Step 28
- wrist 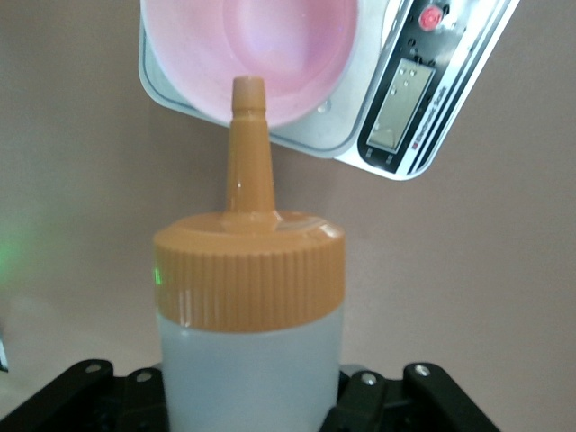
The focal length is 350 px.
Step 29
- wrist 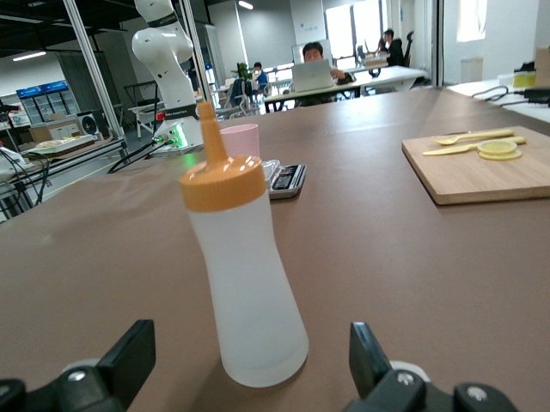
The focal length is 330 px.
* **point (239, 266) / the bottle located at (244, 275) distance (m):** 0.007
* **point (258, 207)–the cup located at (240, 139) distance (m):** 0.430
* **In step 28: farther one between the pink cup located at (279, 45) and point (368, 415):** pink cup located at (279, 45)
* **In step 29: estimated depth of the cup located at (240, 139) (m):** 0.586
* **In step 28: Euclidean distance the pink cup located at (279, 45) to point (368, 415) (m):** 0.180
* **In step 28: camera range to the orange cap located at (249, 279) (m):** 0.070
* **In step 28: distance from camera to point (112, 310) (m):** 0.410
